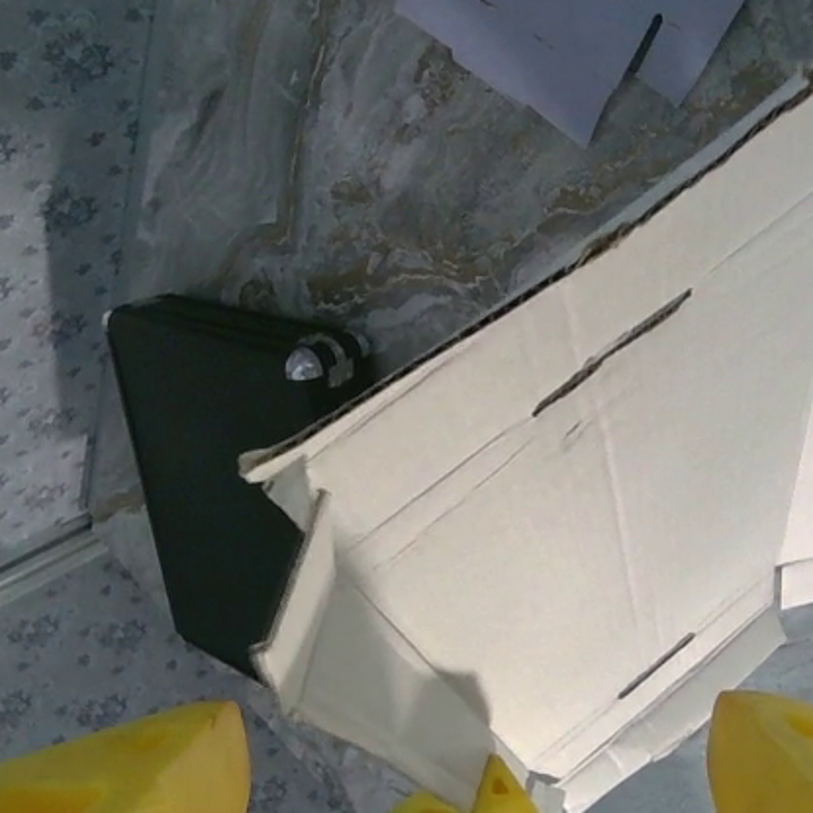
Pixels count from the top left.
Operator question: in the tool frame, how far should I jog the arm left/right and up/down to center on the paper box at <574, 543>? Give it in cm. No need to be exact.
Move 3 cm right and 4 cm down.
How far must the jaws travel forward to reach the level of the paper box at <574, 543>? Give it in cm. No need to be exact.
Something like 10 cm.
